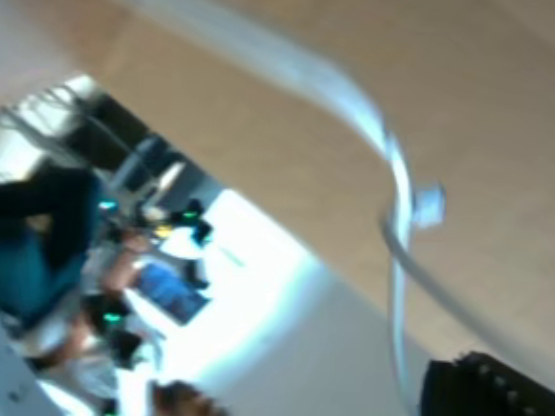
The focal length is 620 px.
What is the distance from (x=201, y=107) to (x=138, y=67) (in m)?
0.11

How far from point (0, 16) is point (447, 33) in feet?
1.69

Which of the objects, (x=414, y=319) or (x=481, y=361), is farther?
(x=414, y=319)

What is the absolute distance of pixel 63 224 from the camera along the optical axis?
6.433ft

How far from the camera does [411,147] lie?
832mm

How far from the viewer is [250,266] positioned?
3.61m

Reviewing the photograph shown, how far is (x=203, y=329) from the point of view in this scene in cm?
382.0

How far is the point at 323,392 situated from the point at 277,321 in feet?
1.65

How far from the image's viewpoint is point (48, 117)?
3.01 meters

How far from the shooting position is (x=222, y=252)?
353.4cm

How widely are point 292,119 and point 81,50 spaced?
0.30m

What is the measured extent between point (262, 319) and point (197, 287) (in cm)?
98.2

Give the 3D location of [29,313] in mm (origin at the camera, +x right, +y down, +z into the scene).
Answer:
(-718, 309, 1726)

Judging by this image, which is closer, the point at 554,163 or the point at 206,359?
the point at 554,163

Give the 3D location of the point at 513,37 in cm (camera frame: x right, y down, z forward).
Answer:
(26.9, -19.9, 75.6)

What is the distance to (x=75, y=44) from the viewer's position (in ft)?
2.42

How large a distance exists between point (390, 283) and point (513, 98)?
29.6 cm

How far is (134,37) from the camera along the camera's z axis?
86.0 centimetres

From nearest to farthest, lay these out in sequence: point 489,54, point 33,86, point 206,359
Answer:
point 33,86 < point 489,54 < point 206,359

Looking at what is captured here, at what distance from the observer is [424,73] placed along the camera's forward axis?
0.79m

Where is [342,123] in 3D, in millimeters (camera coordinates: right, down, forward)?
(82, -113, 840)

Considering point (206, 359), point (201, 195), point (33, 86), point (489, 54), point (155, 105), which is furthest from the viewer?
point (206, 359)

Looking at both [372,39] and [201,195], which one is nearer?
[372,39]
